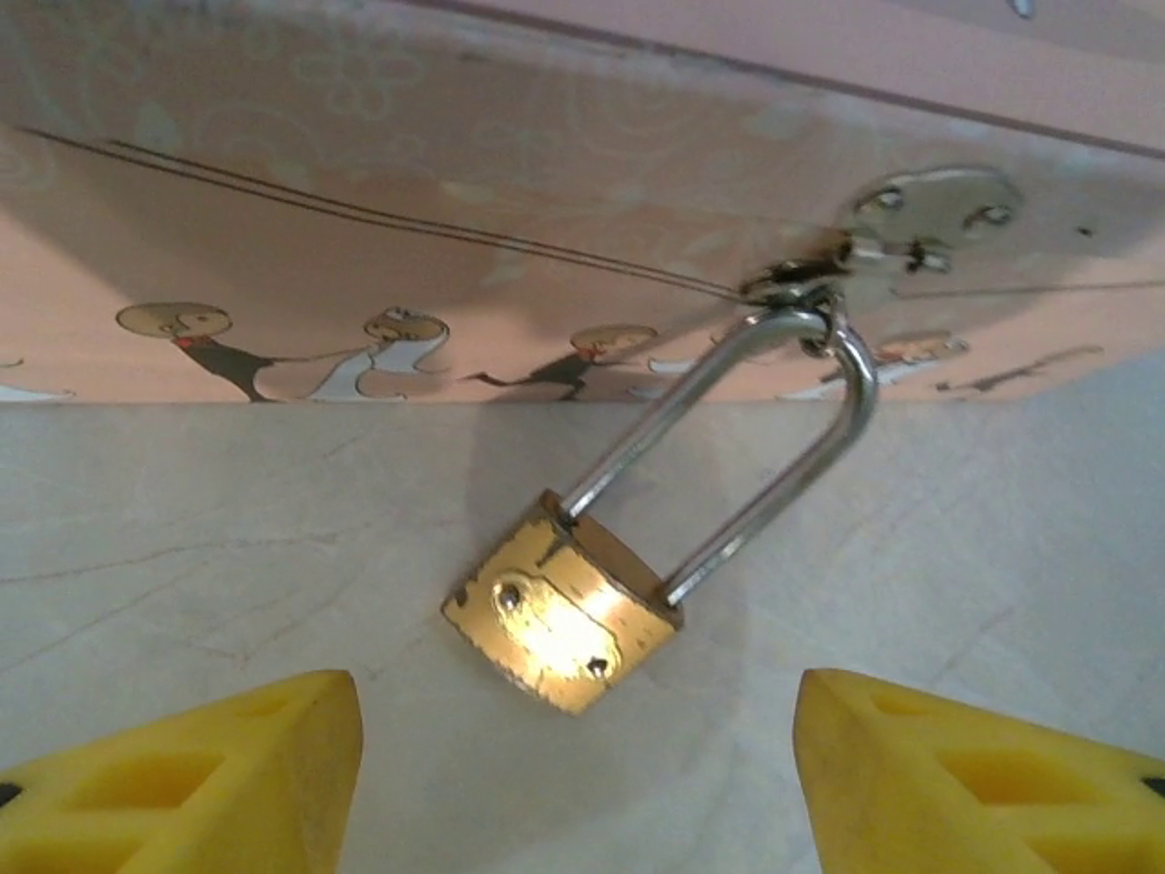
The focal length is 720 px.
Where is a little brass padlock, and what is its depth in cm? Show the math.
Pixel: (565, 609)
Opposite edges: (506, 672), (841, 316)
Size in pixels = √((841 - 506)² + (672 - 316)²) = 489 px
Actual size ≈ 7.1 cm
Depth = focal length × actual size / size in pixels = 720 × 7.1 / 489 = 10.5 cm
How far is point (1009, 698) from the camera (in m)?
0.15
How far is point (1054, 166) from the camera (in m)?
0.07
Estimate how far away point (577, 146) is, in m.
0.06
